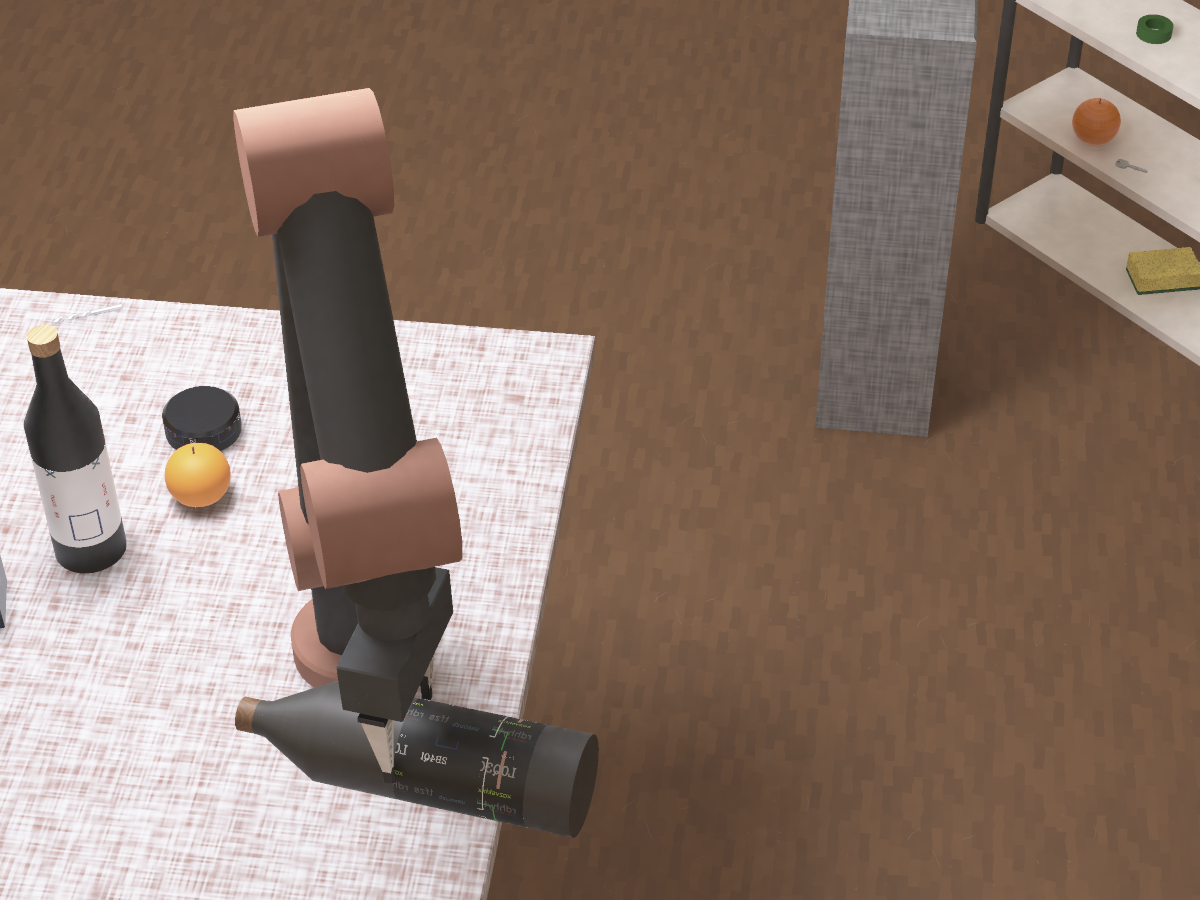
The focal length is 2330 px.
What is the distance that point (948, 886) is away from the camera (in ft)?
10.124

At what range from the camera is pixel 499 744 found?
6.372 feet

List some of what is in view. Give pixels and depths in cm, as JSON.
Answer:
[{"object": "can", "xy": [202, 418], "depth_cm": 257.8}]

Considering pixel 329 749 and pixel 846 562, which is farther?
pixel 846 562

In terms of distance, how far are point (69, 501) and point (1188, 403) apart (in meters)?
2.032

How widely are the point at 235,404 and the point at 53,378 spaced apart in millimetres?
326

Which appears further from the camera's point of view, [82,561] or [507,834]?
[507,834]

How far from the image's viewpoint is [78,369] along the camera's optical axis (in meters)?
2.690

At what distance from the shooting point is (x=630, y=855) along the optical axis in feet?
10.254

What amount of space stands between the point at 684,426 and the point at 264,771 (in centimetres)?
157.2

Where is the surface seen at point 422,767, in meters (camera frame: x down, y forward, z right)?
(0.265, 1.949, -0.148)

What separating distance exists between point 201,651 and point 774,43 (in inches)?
96.75

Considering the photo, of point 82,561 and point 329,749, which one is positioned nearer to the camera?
point 329,749

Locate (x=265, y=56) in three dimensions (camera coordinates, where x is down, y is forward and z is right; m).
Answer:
(-0.756, 4.482, -0.643)

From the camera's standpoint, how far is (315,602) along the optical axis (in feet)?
7.535

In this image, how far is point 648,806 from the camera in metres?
3.184

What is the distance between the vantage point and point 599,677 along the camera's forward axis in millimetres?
3351

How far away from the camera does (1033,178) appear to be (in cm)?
418.8
